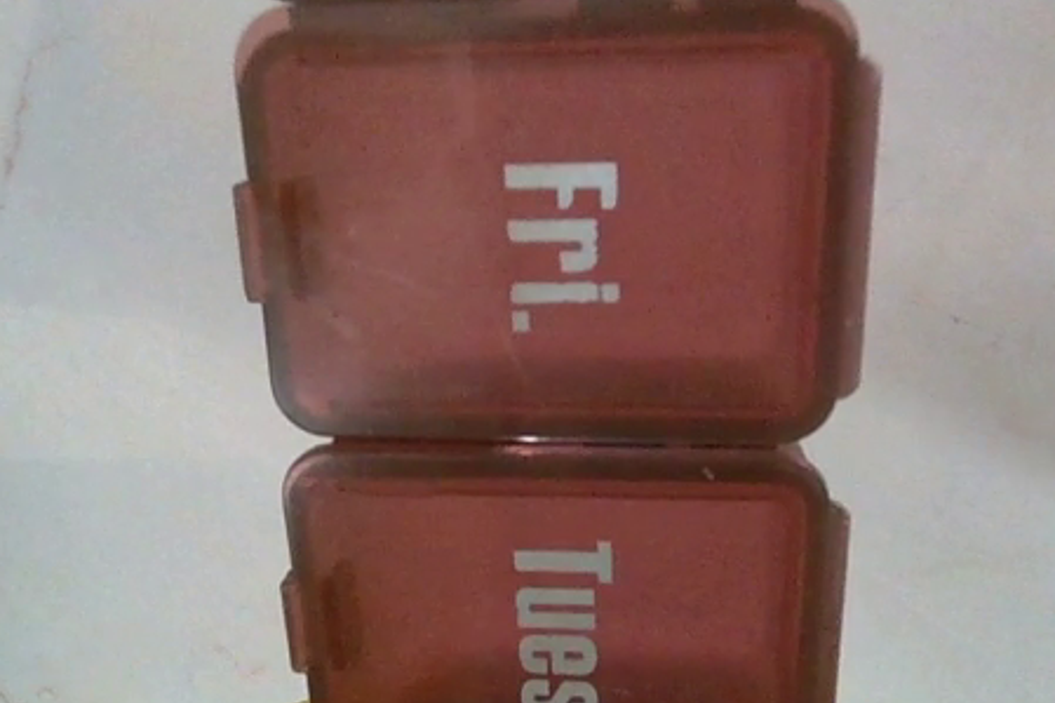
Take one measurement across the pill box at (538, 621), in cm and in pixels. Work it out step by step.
True span: about 4.3 cm
Edges: (287, 616), (836, 628)
Span in pixels = sqrt((836 - 287)^2 + (628 - 616)^2) = 549 px
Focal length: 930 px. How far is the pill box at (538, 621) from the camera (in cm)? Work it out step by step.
Depth = focal length * true span / span in pixels = 930 * 4.3 / 549 = 7.3 cm
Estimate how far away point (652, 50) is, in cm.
6.0
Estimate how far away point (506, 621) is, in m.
0.07
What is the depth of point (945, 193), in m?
0.17
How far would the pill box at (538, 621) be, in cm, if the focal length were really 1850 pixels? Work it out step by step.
Depth = focal length * true span / span in pixels = 1850 * 4.3 / 549 = 14.5 cm
